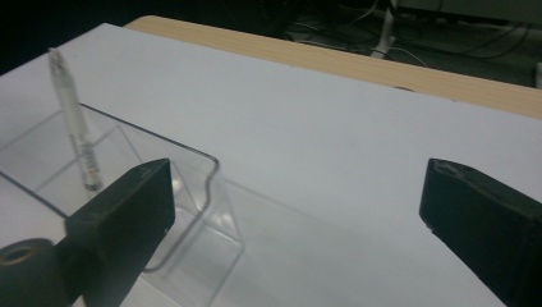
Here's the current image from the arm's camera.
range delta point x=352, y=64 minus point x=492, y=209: 14 inches.
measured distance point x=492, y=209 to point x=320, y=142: 9 inches.
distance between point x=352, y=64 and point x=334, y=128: 6 inches.
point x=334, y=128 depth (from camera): 12 inches.
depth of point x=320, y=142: 11 inches.
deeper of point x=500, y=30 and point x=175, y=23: Point x=500, y=30.
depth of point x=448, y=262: 8 inches.
